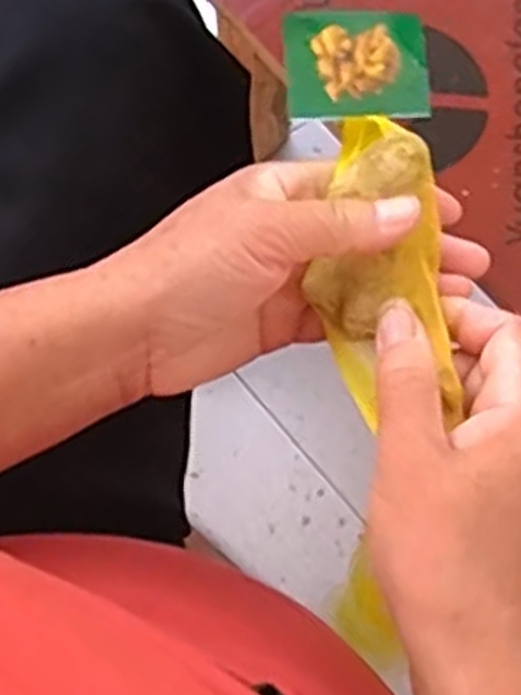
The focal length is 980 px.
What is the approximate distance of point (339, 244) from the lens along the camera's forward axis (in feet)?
1.11

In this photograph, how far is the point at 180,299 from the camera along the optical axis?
33.3 centimetres

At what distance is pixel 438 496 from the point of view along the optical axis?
31.8cm

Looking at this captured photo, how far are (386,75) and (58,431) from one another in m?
0.18

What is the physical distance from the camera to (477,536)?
1.026ft

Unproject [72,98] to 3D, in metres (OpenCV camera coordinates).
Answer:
(-0.076, -0.101, 0.393)

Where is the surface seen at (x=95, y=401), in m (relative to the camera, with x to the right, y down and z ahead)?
(-0.059, 0.019, 0.350)

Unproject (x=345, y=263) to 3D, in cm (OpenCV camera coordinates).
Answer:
(3.2, -3.1, 36.4)

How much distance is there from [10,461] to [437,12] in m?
0.27

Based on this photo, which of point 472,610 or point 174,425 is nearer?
point 472,610

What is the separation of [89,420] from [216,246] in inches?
3.23

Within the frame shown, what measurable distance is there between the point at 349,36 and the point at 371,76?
1.7 centimetres

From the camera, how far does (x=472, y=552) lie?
31.2 cm

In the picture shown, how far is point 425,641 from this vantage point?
1.023 ft

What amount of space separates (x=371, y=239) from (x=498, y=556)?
114mm

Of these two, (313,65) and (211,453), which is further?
(211,453)

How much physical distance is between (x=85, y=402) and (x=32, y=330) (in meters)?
0.03

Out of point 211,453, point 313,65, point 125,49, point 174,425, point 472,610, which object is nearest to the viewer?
point 472,610

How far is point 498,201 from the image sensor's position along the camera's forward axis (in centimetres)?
41.9

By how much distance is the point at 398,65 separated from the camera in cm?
37.3

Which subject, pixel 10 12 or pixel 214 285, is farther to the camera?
pixel 10 12

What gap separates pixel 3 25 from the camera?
402mm

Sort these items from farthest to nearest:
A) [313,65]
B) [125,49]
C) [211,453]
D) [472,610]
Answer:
[211,453]
[125,49]
[313,65]
[472,610]
